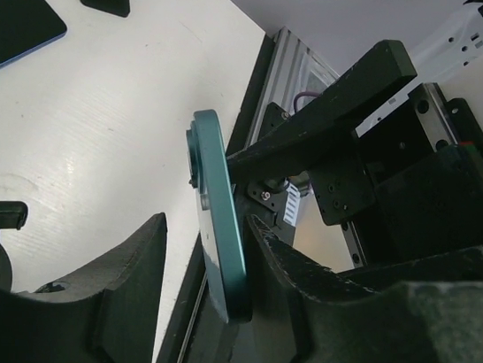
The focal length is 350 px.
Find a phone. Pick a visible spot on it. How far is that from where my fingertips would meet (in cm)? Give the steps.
Where the fingertips would meet: pixel (204, 221), depth: about 14.9 cm
Phone: pixel (219, 220), depth: about 10.5 cm
Forward = object depth - fingertip depth = 10.5 - 14.9 = -4.4 cm
Right of the fingertips: about 0.5 cm
Down from the fingertips: about -0.5 cm
Total distance = sqrt(forward^2 + right^2 + down^2) = sqrt((-4.4)^2 + 0.5^2 + (-0.5)^2) = 4.5 cm
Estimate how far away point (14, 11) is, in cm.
40.8
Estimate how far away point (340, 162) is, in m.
0.205
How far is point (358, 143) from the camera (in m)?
0.194
